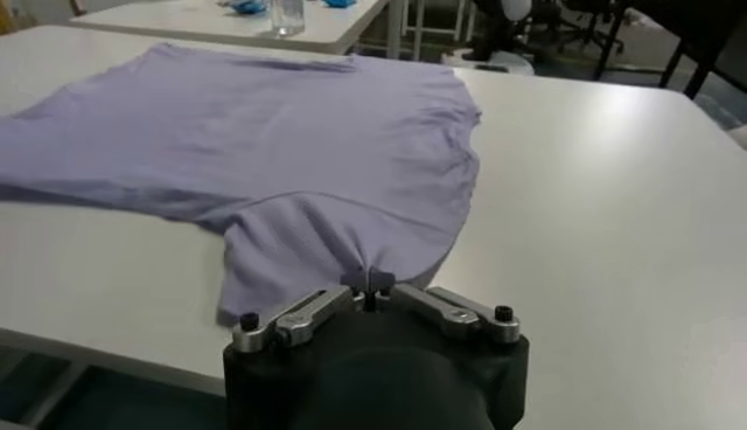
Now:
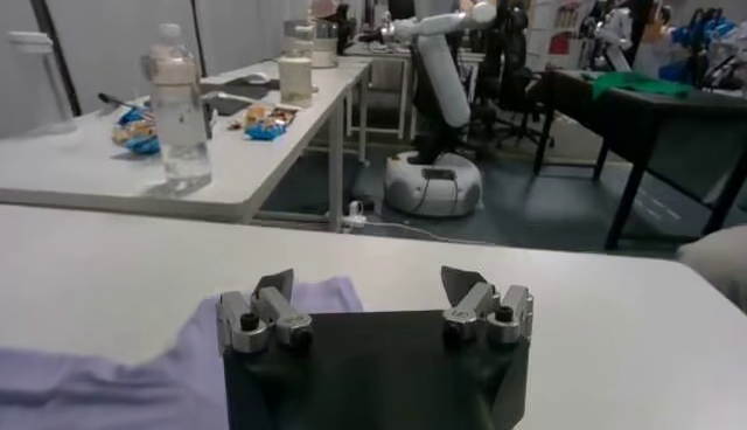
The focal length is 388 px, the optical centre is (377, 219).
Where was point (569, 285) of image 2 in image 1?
[577, 97]
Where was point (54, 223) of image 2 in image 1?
[204, 48]
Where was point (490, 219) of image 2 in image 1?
hidden
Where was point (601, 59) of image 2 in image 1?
out of view
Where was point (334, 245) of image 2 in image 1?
[403, 68]
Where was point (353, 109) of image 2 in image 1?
[409, 6]
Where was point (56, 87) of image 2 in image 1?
out of view
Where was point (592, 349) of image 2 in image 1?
[580, 125]
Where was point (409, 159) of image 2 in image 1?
[463, 55]
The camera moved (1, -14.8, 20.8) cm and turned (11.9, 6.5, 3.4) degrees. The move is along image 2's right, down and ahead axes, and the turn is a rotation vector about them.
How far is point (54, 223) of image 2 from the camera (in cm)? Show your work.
Match in image 1: (204, 48)
Lens distortion: small
Corrected for the turn = (204, 48) rotated by (-11.9, -6.5, -3.4) degrees = (154, 142)
Parallax in x = 154 − 54 = 100 px
Pixels from centre = 154 − 377 = -223 px
Depth = (focal length × move right − pixels from centre × move ahead) / parallax = (388 × 1 − (-223) × 20.8) / 100 = (388 − (-4638.4)) / 100 = 5026.4 / 100 = 50.3 cm
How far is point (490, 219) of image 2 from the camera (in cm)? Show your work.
Match in image 1: hidden, so can't triangulate
Depth by eye ≈ 235.2 cm
